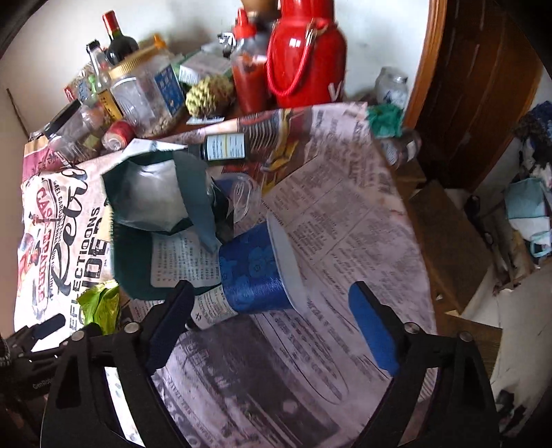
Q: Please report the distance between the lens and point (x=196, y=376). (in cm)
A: 14.4 cm
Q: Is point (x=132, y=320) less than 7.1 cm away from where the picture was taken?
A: no
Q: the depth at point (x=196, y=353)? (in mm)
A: 155 mm
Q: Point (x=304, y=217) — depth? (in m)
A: 0.205 m
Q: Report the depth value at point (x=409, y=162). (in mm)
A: 550 mm
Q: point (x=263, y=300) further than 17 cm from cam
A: no
